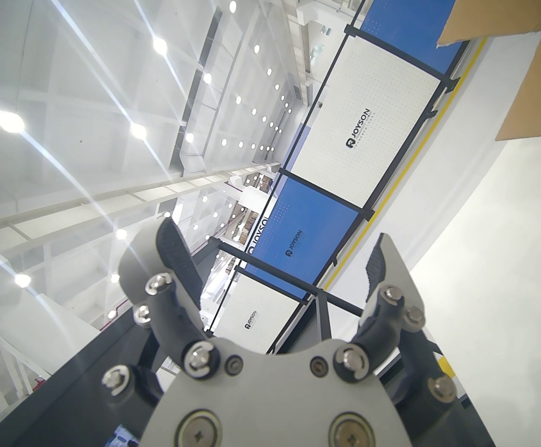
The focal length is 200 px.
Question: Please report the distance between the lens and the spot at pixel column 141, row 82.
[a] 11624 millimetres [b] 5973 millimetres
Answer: [b] 5973 millimetres

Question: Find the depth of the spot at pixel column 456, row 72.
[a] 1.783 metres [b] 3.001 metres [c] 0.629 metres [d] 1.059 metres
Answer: [a] 1.783 metres

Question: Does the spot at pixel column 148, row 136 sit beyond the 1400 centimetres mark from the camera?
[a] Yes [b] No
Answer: [b] No

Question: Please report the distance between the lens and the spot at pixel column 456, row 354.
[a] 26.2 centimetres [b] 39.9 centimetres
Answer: [a] 26.2 centimetres

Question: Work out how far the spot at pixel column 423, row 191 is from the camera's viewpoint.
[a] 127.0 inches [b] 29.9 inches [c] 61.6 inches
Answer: [c] 61.6 inches

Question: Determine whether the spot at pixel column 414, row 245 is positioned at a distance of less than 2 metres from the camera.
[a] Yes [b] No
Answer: [a] Yes

